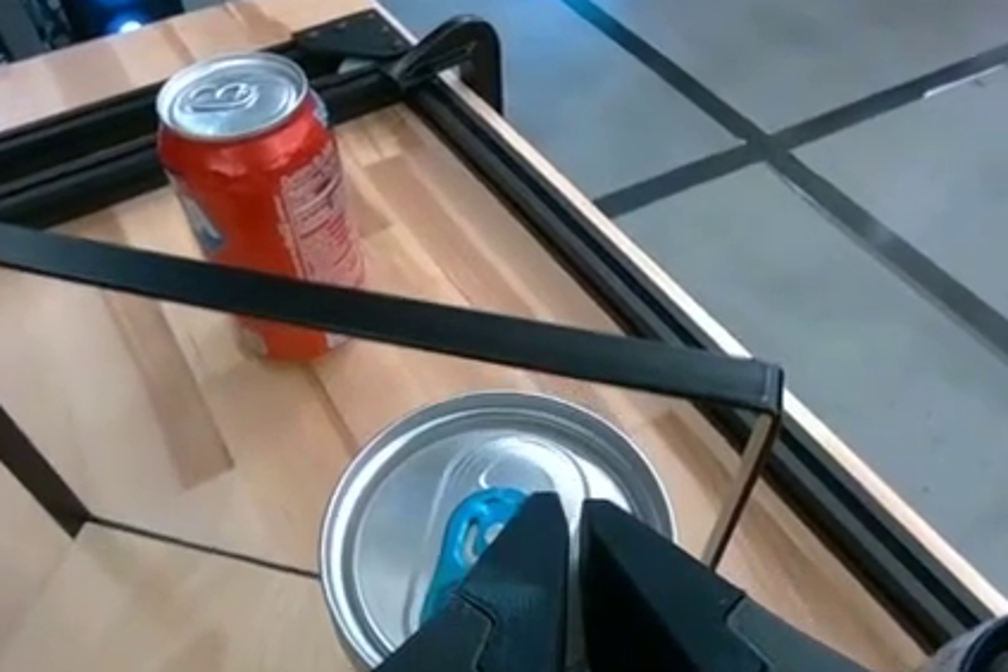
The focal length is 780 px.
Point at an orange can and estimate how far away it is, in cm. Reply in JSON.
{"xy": [249, 158], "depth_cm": 27.8}
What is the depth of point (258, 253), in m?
0.303
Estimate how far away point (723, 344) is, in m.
0.356
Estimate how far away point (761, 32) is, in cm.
215.8
